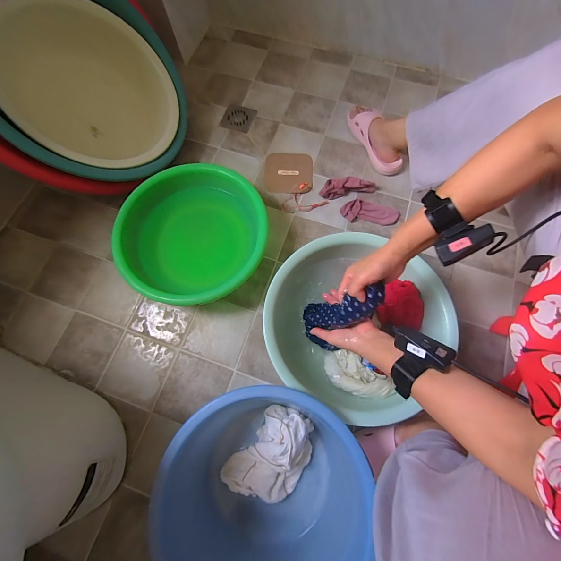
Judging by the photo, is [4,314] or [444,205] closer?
[444,205]

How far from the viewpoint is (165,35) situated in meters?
0.878

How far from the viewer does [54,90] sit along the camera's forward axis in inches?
26.43

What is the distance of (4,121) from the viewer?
53.9cm

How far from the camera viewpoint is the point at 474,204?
35.2cm

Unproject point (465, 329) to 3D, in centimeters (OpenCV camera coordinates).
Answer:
(45.7, 12.0, 66.3)

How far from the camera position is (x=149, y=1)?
0.804 meters

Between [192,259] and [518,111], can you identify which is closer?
[518,111]

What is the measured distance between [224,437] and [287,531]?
8.71 inches

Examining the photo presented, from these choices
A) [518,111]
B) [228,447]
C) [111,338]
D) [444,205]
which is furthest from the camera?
[111,338]

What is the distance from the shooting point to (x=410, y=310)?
0.586 meters

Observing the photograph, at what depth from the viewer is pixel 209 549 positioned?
0.500 metres

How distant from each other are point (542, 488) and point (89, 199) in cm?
104.2

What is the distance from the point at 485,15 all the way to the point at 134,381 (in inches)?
52.61

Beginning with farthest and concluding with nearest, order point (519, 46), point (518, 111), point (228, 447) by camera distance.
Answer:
point (519, 46)
point (228, 447)
point (518, 111)

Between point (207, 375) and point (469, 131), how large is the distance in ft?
2.454

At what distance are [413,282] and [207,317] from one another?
0.507 m

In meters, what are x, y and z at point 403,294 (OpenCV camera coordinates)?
(0.277, 0.032, 0.609)

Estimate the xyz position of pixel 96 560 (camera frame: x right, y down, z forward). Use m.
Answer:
(-0.386, 0.586, 0.563)

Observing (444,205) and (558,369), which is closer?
(558,369)

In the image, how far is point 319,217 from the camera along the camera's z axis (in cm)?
76.8

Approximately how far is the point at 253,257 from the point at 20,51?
0.700 m

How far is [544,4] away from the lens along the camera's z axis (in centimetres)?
69.2
